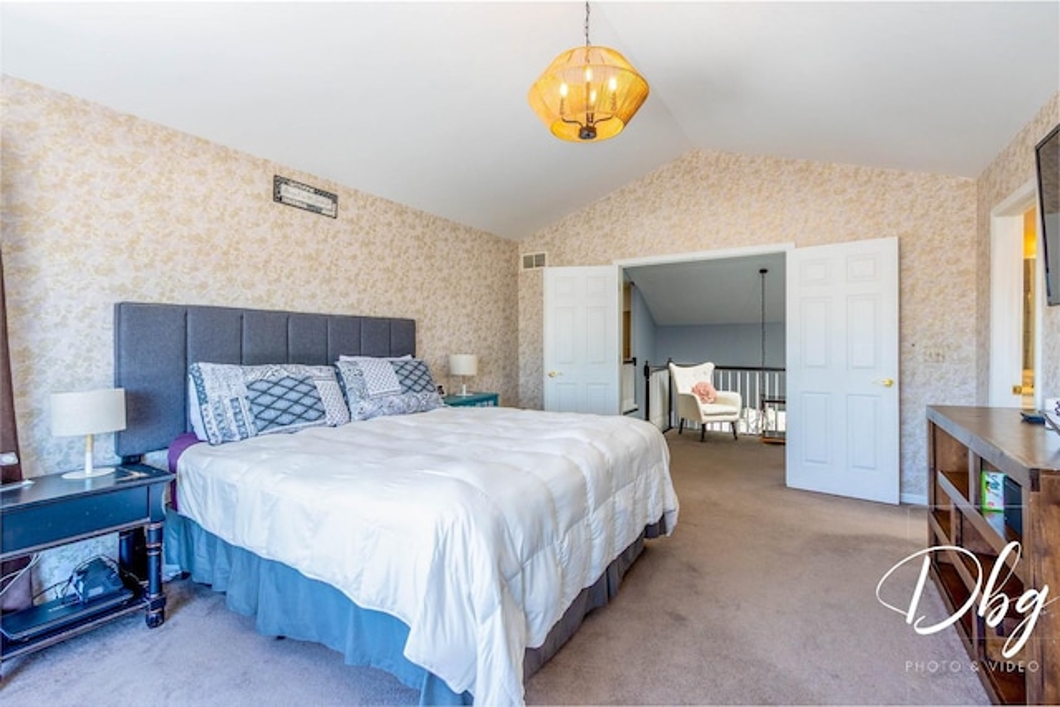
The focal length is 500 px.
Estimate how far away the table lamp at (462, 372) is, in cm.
441.4
